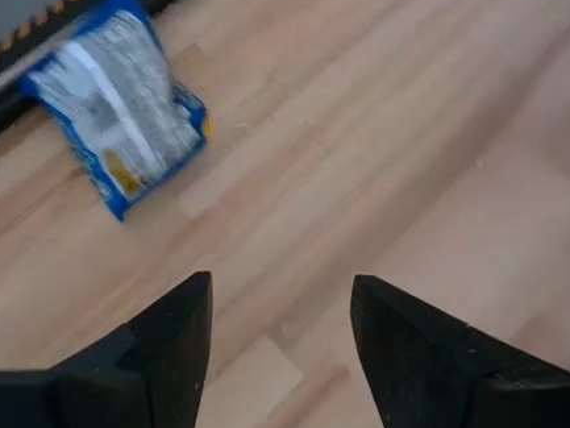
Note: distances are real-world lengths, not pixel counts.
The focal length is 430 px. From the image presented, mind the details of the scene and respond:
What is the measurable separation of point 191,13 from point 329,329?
11.16 inches

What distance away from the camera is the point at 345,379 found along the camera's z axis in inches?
12.01

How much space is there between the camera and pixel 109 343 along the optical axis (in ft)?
0.214

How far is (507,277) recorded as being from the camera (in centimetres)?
34.0

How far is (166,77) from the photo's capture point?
30.7 centimetres

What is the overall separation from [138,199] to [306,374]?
176 millimetres

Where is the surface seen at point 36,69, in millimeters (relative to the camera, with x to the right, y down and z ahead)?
(-178, -104, 291)

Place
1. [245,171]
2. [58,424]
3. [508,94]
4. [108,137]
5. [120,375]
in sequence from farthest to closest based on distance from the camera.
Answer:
[508,94] → [245,171] → [108,137] → [120,375] → [58,424]

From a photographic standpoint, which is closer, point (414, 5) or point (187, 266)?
point (187, 266)

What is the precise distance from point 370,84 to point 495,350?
12.85 inches

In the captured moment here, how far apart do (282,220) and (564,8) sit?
33.1cm

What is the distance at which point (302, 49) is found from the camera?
1.200 ft

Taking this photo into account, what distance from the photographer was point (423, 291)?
32.9cm

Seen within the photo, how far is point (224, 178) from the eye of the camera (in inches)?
12.96

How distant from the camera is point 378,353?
3.58 inches

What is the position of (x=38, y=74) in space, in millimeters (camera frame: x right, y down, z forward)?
(-174, -99, 286)

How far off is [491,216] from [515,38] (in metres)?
0.169

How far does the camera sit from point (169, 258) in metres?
0.309

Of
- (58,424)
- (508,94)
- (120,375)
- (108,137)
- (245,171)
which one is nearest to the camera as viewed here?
(58,424)

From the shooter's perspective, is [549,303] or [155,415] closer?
[155,415]

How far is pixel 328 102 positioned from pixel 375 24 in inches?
3.50

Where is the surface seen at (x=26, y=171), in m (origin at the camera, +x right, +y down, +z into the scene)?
(-0.197, -0.032, 0.309)

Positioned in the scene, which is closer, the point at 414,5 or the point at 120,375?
the point at 120,375
